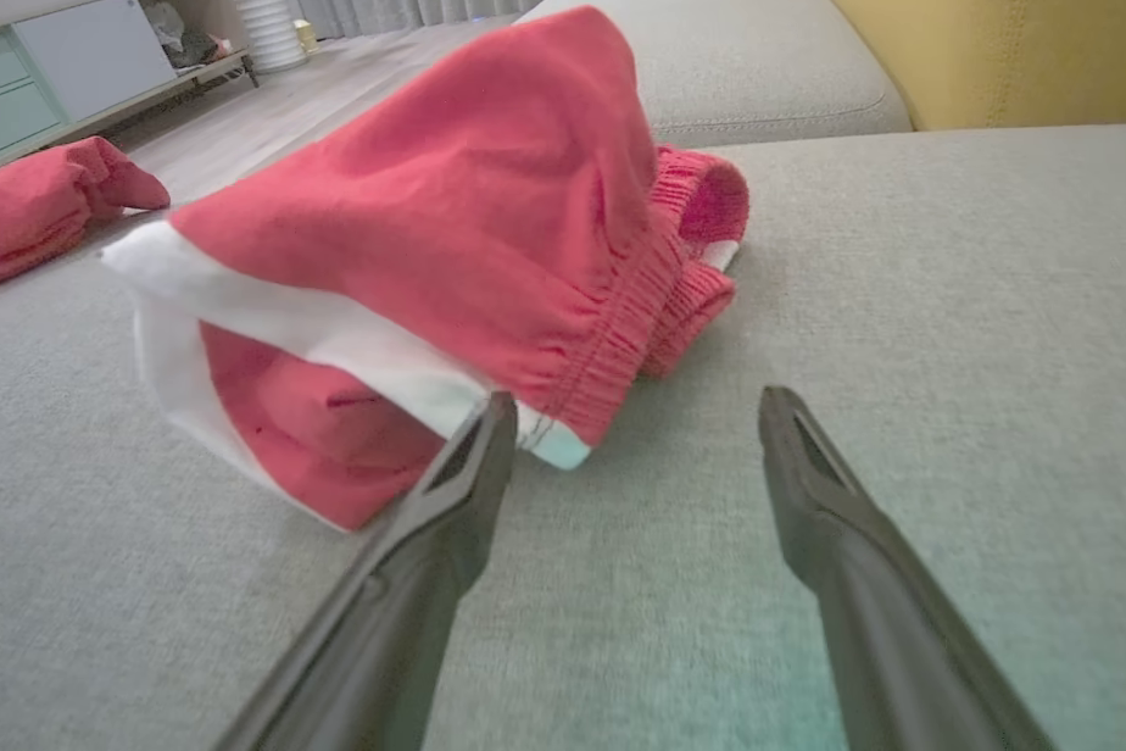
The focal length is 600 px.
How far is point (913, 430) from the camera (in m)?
0.172
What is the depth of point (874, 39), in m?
0.725
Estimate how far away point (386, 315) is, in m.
0.151
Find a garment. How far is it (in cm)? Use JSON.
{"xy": [457, 201], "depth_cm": 13.8}
